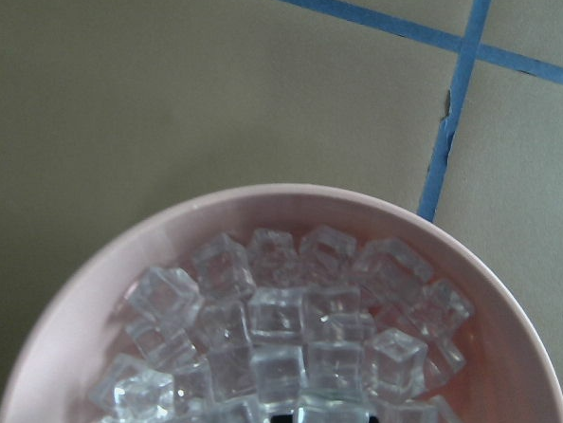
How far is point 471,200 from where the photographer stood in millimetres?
254

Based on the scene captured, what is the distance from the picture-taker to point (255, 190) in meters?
0.152

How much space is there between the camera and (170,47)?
0.254 m

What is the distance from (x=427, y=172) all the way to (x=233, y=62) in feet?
0.427

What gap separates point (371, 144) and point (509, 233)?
0.316ft

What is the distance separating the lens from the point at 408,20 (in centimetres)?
25.7

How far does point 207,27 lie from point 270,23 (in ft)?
0.122

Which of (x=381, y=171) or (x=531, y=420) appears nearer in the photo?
(x=531, y=420)

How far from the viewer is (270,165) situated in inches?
9.96

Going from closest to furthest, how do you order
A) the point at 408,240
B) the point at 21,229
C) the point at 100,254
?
the point at 100,254
the point at 408,240
the point at 21,229

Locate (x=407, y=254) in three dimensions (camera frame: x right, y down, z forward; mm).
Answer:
(52, 18, 180)

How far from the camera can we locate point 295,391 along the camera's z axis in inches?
7.38

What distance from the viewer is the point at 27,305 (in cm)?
24.7

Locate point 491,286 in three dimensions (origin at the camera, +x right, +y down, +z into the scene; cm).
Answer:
(7.5, 2.7, 15.5)

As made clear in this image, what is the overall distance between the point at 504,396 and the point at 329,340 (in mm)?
74

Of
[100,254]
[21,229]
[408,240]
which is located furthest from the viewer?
[21,229]

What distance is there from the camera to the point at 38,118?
0.251m

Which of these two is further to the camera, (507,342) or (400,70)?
(400,70)

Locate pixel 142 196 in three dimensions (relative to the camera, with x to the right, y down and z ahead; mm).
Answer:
(-79, -8, 251)

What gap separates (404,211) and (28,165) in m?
0.212

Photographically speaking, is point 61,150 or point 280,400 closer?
point 280,400

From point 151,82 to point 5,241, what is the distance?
0.121 m

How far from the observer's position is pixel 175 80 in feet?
0.832
